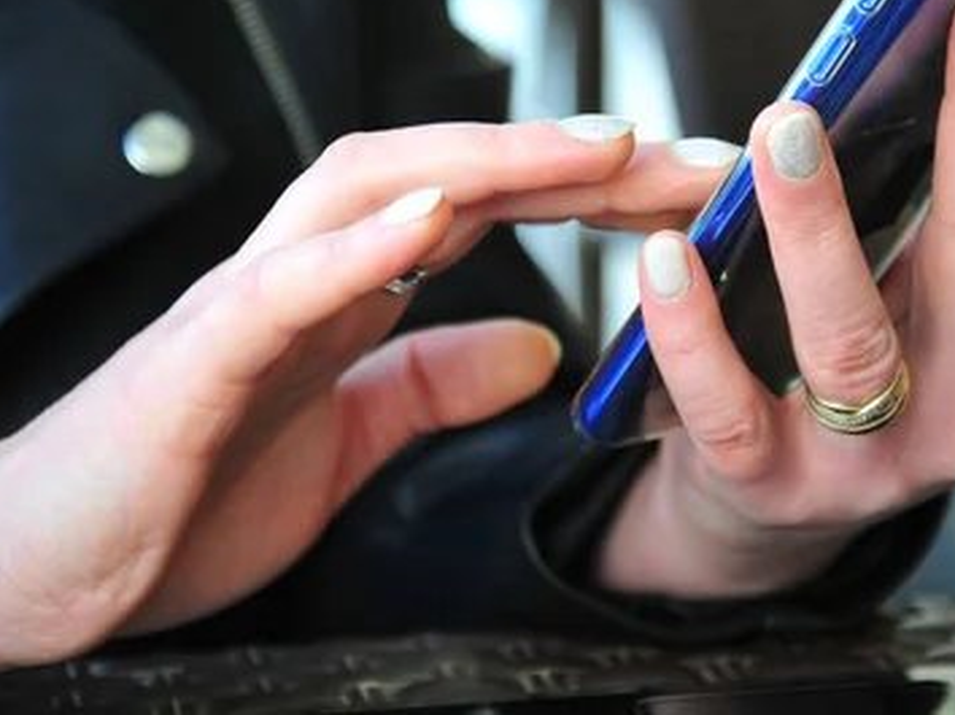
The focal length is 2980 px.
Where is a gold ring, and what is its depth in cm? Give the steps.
Location: (861, 411)
Edges: (816, 419), (910, 395)
Apparent size = sqrt((910 - 816)^2 + (419 - 395)^2) = 97 px
Real size ≈ 2.0 cm
Distance = focal length * real size / apparent size = 2980 * 2.0 / 97 = 61.4 cm
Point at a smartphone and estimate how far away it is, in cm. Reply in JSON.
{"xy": [899, 17], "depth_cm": 54.2}
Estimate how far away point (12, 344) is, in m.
0.720
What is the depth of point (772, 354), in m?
0.609
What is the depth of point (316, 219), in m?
0.574
